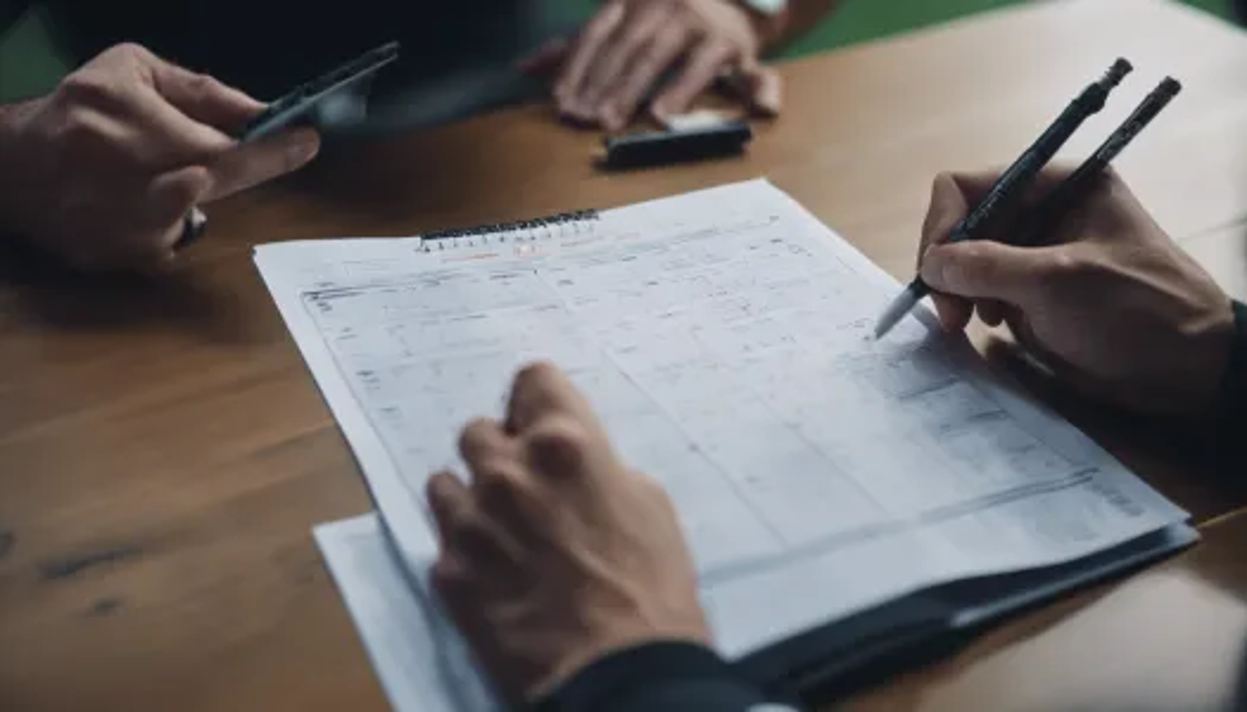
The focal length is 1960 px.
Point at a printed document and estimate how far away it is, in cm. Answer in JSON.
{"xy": [713, 395], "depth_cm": 65.4}
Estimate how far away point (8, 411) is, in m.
0.659
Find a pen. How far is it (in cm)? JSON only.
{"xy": [1013, 181], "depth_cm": 70.2}
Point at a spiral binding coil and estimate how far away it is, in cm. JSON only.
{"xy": [511, 231], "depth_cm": 75.3}
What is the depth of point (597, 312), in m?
0.699
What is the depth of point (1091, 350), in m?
0.664
